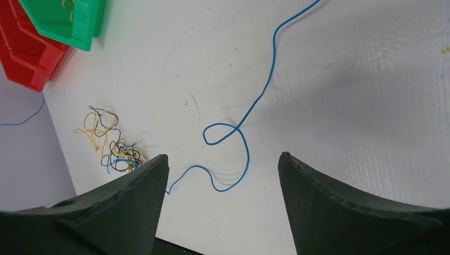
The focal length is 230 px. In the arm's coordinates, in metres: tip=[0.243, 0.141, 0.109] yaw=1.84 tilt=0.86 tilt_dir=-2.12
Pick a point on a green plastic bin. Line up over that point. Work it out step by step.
Green plastic bin: pixel (49, 15)
Where the gripper would land: (285, 125)
Gap right in the image ≈ -0.380 m
Gap up in the image ≈ 0.130 m
Image right, in the arm's axes = (cos(yaw), sin(yaw)) = (cos(1.84), sin(1.84)) = (-0.266, 0.964)
Image up, in the arm's axes = (-sin(yaw), cos(yaw)) = (-0.964, -0.266)
Move = gap right × image right + gap up × image up = -0.380 × (-0.266, 0.964) + 0.130 × (-0.964, -0.266) = (-0.024, -0.401) m
Target = tip + move = (0.243, 0.141) + (-0.024, -0.401) = (0.219, -0.260) m
Length of the move = √((-0.024)² + (-0.401)²) = 0.402 m
Lined up already (within 0.02 m)? 0.402 ≥ 0.02, so no
